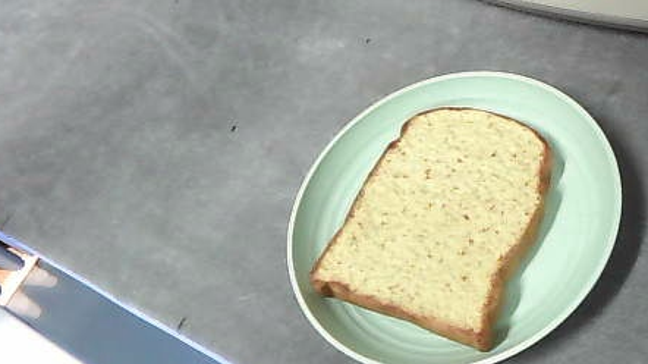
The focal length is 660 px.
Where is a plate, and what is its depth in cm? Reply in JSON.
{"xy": [565, 263], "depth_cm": 36.5}
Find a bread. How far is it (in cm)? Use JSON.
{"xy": [437, 231], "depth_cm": 37.8}
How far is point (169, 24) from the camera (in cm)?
57.7
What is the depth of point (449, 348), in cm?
36.8
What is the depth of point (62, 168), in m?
0.544
